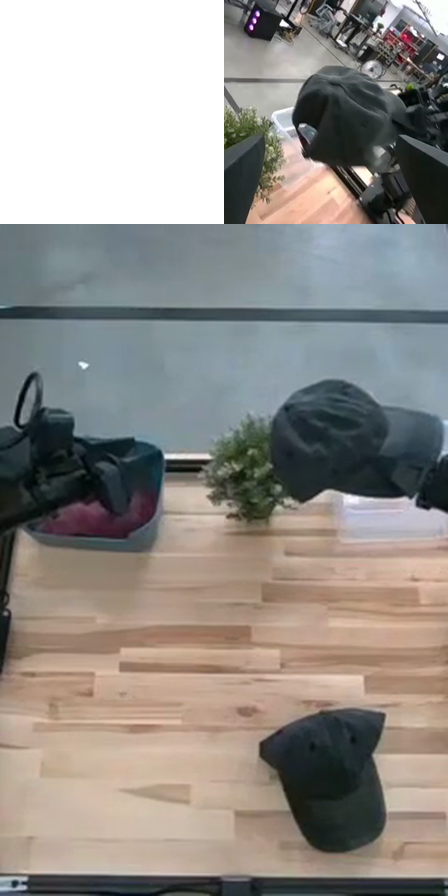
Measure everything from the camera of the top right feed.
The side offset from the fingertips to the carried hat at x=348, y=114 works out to 3.3 cm to the right.
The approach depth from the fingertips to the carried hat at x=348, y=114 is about 17.9 cm.
